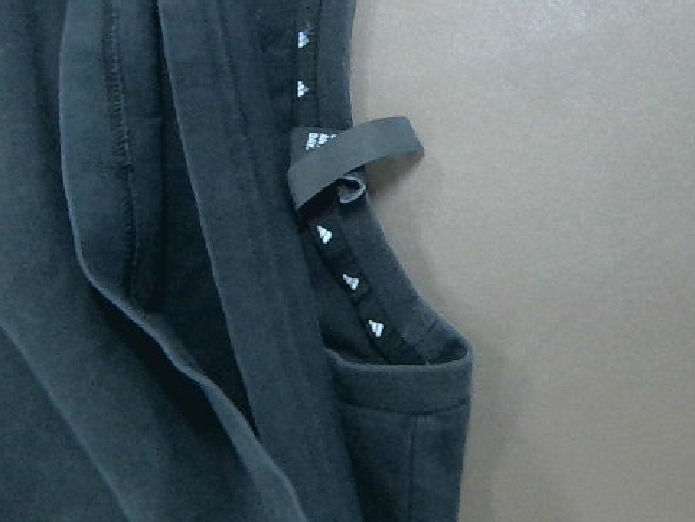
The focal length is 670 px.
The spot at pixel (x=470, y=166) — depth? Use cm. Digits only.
23.9
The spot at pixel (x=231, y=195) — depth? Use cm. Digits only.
23.2
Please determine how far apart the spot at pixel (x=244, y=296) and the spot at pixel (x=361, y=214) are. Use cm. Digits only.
4.9
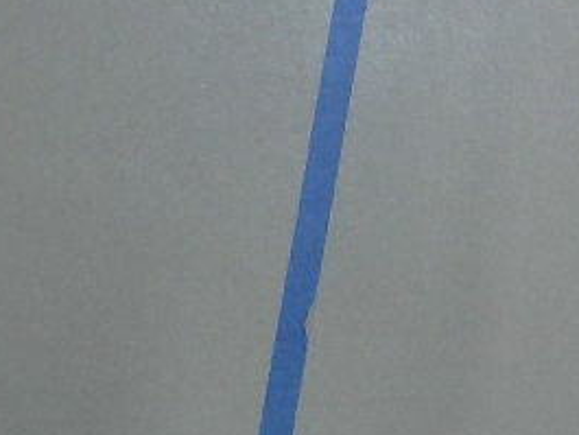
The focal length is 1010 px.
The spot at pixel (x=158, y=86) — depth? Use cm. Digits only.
31.0
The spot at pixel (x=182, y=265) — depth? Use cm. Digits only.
30.5
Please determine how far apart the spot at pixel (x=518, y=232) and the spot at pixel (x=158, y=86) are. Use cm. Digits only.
11.9
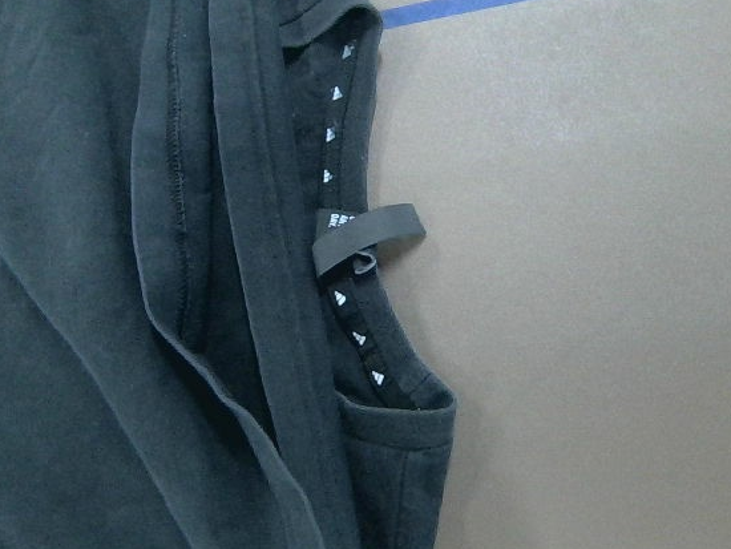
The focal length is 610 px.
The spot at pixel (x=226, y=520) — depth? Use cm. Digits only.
23.6
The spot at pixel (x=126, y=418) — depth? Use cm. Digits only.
24.5
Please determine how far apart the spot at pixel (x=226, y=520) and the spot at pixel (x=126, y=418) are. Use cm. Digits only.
5.7
